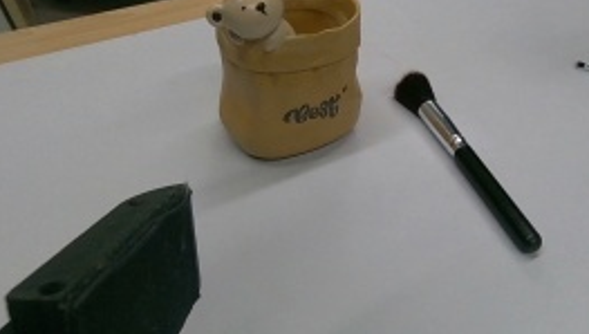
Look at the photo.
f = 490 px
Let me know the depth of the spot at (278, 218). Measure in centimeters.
approx. 25.9 cm
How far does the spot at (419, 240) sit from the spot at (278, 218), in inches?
approx. 2.9 in
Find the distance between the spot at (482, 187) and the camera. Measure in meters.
approx. 0.253 m
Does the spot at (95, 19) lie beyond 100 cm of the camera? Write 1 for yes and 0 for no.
0
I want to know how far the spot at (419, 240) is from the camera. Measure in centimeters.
approx. 24.1 cm
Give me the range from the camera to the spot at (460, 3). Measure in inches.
approx. 17.0 in
